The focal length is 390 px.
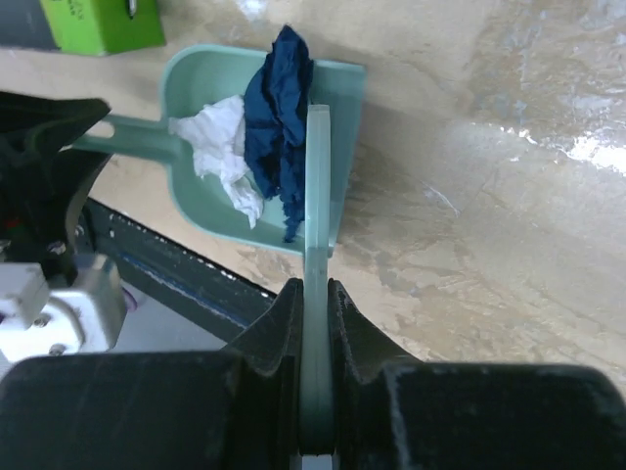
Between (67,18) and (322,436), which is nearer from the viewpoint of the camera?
(322,436)

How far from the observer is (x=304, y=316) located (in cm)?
11.2

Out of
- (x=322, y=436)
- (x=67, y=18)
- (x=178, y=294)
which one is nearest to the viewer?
(x=322, y=436)

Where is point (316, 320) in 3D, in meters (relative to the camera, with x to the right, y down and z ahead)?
(-0.001, 0.023, 0.111)

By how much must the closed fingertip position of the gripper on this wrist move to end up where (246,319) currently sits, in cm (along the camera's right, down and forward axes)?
(-7.9, 6.8, 27.0)

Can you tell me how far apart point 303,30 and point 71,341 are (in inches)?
8.08

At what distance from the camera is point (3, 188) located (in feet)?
0.544

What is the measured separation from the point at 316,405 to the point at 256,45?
23.1 cm

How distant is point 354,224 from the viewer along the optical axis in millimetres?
289

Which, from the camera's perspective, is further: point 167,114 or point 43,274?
point 167,114

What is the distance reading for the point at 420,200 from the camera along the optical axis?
25.3cm

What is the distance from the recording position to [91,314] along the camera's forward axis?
0.157 meters

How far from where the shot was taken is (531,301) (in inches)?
9.97

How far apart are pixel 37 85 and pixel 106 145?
19.9 centimetres

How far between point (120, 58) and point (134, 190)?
135 mm

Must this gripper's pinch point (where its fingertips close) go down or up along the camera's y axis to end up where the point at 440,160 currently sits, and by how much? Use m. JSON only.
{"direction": "up", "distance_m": 0.067}

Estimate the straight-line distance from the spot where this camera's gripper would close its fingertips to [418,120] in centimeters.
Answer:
13.1

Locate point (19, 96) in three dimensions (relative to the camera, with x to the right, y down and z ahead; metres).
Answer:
(-0.184, -0.088, 0.232)

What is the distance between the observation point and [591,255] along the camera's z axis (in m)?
0.220

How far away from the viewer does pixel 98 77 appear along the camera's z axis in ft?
1.102

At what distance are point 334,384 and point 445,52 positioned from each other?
0.596ft

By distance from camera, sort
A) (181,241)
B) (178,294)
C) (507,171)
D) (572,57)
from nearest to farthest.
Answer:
1. (572,57)
2. (507,171)
3. (181,241)
4. (178,294)

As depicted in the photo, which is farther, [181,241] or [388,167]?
[181,241]

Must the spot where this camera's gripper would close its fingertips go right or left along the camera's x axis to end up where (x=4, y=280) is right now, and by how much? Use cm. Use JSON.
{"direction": "left", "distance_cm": 10.7}

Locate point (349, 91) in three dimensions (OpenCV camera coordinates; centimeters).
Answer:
(1.7, -9.0, 23.0)

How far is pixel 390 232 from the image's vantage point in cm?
27.7

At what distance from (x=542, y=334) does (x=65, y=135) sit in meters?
0.326
